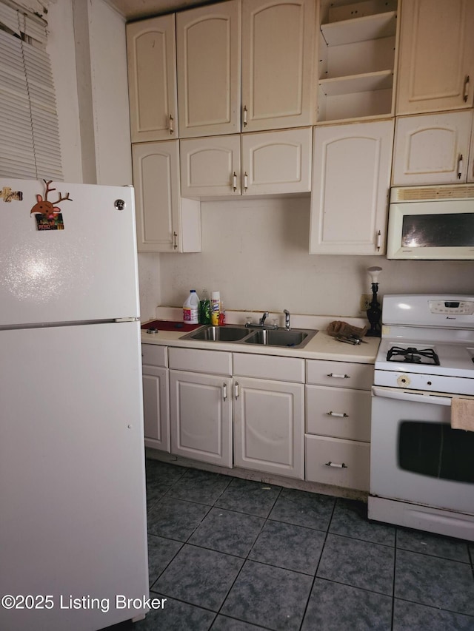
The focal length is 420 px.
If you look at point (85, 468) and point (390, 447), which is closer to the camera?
point (85, 468)

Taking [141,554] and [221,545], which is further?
[221,545]

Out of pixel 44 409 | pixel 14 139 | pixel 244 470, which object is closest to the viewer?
pixel 44 409

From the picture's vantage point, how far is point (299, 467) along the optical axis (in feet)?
7.73

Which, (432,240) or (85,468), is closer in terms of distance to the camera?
(85,468)

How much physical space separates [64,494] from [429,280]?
2195 millimetres

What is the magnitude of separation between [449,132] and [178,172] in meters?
1.53

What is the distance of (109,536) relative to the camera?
150cm

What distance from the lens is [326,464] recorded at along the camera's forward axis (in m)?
2.29

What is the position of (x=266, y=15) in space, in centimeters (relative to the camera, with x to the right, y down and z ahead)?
(16, -165, 229)

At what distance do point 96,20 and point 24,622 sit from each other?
9.34 ft

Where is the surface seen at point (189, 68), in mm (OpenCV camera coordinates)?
(-281, -1478, 2494)

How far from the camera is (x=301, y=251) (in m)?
2.75

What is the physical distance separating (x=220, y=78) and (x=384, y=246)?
136 cm

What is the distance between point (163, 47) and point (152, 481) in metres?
2.65

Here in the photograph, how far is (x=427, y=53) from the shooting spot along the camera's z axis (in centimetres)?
205

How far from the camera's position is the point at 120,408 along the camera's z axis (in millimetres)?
1476

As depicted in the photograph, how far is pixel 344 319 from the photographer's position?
268 centimetres

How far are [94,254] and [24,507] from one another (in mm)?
861

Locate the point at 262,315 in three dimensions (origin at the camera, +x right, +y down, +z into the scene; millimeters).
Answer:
(176, 0, 2879)

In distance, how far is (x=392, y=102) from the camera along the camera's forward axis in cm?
215

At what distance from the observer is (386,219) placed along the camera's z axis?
7.32ft

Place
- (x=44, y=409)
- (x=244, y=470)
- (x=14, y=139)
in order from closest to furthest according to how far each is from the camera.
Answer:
1. (x=44, y=409)
2. (x=14, y=139)
3. (x=244, y=470)
